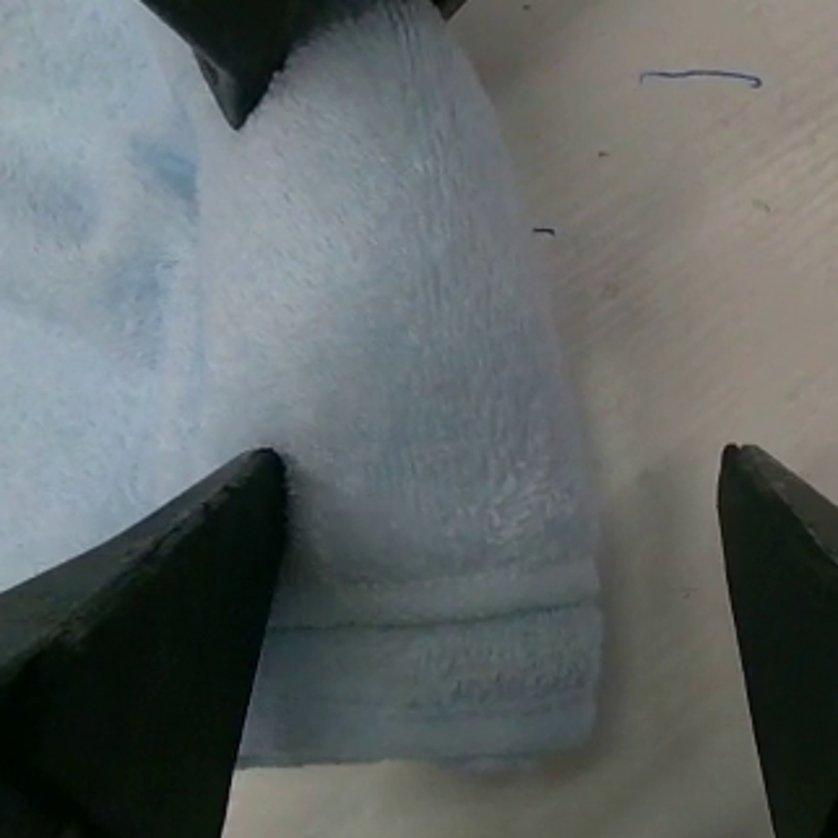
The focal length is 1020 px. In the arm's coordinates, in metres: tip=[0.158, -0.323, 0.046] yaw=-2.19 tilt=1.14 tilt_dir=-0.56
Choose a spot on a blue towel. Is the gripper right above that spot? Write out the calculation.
Blue towel: pixel (19, 295)
Where the gripper would land: (476, 483)
Gap right in the image ≈ -0.085 m
Gap up in the image ≈ 0.036 m
Image right, in the arm's axes = (cos(yaw), sin(yaw)) = (cos(-2.19), sin(-2.19)) = (-0.580, -0.814)
Image up, in the arm's axes = (-sin(yaw), cos(yaw)) = (0.814, -0.580)
Move = gap right × image right + gap up × image up = -0.085 × (-0.580, -0.814) + 0.036 × (0.814, -0.580) = (0.079, 0.048) m
New position = tip + move = (0.158, -0.323) + (0.079, 0.048) = (0.237, -0.275) m
Length of the move = √(0.079² + 0.048²) = 0.092 m
Lined up (within 0.02 m)? 0.092 ≥ 0.02, so no
